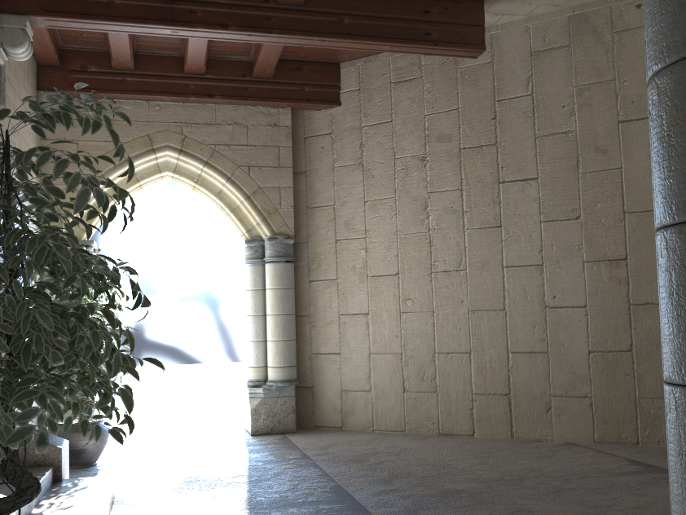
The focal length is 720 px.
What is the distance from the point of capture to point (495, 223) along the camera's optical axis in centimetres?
581

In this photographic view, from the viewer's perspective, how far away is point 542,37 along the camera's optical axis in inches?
225

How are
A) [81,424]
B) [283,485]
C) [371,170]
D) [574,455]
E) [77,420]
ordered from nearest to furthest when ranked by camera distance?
[81,424], [283,485], [574,455], [77,420], [371,170]

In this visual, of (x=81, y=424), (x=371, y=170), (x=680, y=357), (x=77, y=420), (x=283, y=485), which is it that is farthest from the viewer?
(x=371, y=170)

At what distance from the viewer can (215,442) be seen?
600 cm

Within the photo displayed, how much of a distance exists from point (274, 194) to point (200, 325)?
89.2 inches

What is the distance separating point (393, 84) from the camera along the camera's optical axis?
6.38 metres

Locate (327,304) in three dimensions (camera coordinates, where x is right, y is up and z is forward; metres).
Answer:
(-0.14, -0.43, 6.57)

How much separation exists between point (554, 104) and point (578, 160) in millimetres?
492

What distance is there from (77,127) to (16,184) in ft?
13.9

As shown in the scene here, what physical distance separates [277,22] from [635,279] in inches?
124

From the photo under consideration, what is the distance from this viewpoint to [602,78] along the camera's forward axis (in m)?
5.45

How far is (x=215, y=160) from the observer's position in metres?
6.46

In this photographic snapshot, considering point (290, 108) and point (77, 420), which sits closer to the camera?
point (77, 420)

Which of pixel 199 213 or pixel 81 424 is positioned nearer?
pixel 81 424

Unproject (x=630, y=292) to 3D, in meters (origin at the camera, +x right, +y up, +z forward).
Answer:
(2.11, -0.25, 5.23)

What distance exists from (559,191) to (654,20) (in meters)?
4.64

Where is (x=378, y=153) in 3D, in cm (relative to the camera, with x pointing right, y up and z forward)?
(31, 92, 641)

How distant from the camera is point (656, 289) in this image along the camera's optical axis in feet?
16.9

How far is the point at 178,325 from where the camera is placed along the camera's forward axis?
8.06 meters

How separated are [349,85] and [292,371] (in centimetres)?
263

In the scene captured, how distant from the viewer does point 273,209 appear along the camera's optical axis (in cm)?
654

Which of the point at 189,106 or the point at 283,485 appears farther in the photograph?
the point at 189,106
